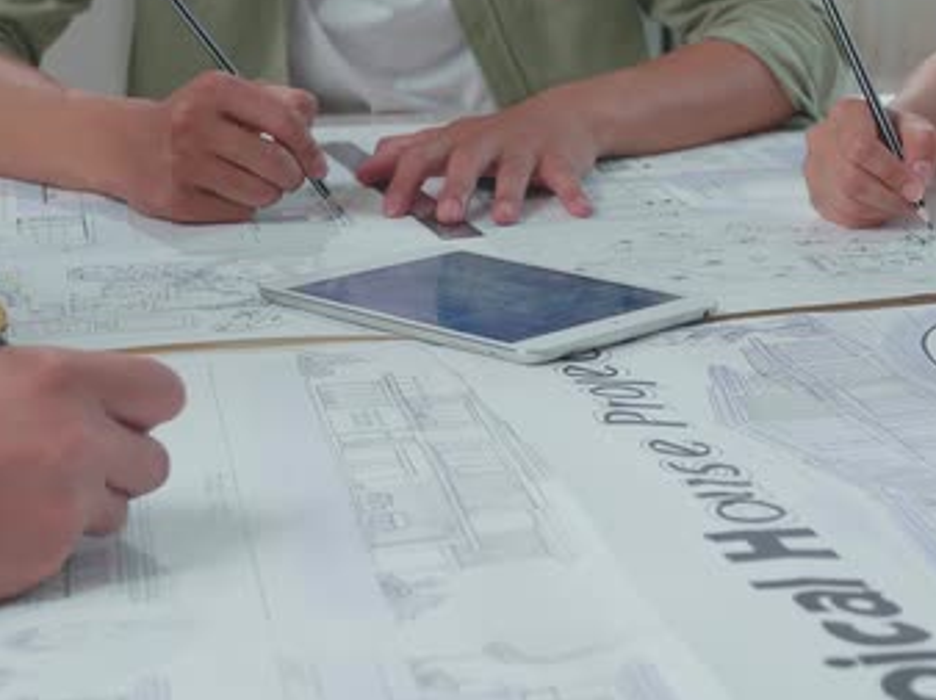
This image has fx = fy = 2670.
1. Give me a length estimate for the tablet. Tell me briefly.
Probably 0.23 meters.
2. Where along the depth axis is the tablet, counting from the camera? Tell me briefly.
Around 1.37 meters.
